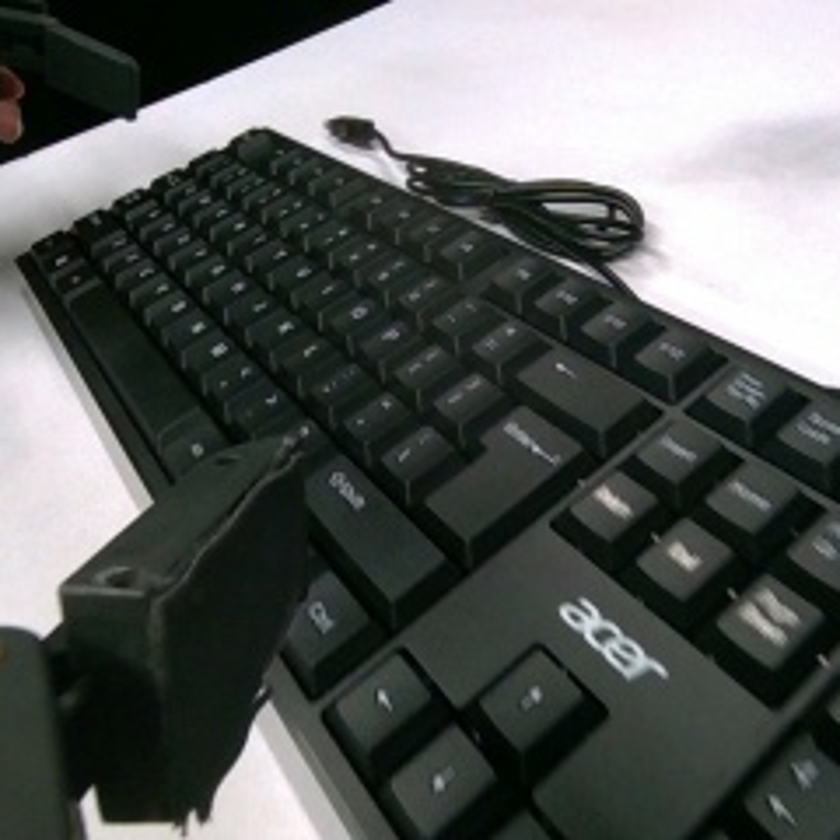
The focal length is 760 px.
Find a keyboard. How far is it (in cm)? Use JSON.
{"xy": [593, 656], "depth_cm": 13.4}
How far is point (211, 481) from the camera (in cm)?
7.3
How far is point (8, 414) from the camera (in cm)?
26.2
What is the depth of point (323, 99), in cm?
43.7
